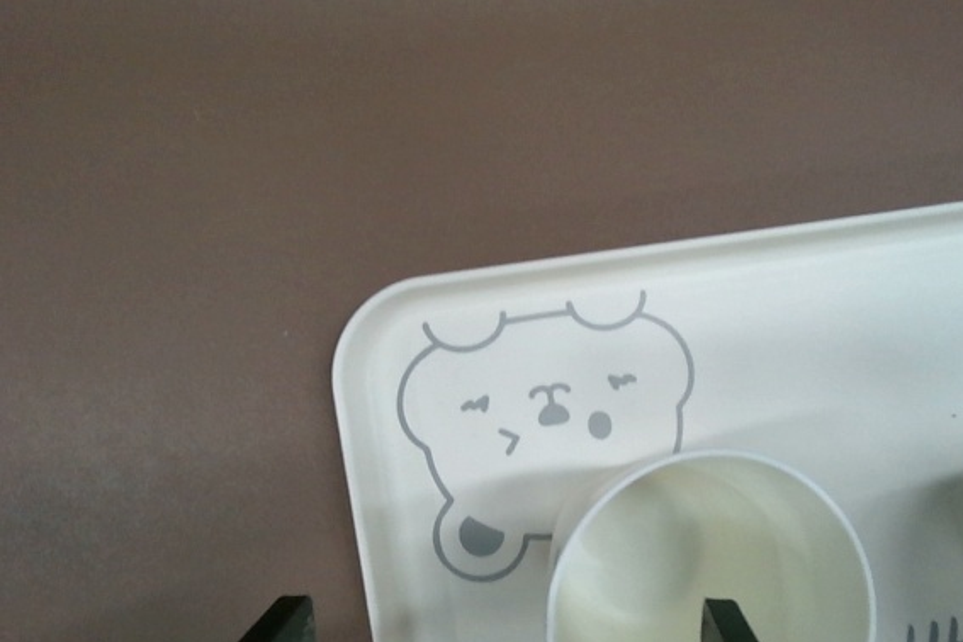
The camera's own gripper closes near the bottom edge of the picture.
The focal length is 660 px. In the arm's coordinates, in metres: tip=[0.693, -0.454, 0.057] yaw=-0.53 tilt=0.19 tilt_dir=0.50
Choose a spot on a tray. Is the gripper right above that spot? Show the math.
Tray: pixel (817, 311)
Going straight down, the gripper lands at: (502, 581)
Offset right in the image ≈ 0.115 m
Offset up in the image ≈ 0.092 m
Image right, in the arm's axes = (cos(yaw), sin(yaw)) = (cos(-0.53), sin(-0.53)) = (0.863, -0.506)
Image up, in the arm's axes = (-sin(yaw), cos(yaw)) = (0.506, 0.863)
Move = offset right · image right + offset up · image up = 0.115 · (0.863, -0.506) + 0.092 · (0.506, 0.863) = (0.146, 0.021) m
Target = tip + move = (0.693, -0.454) + (0.146, 0.021) = (0.839, -0.433) m
Distance to move = √(0.146² + 0.021²) = 0.148 m
Lined up (within 0.02 m)? 0.148 ≥ 0.02, so no
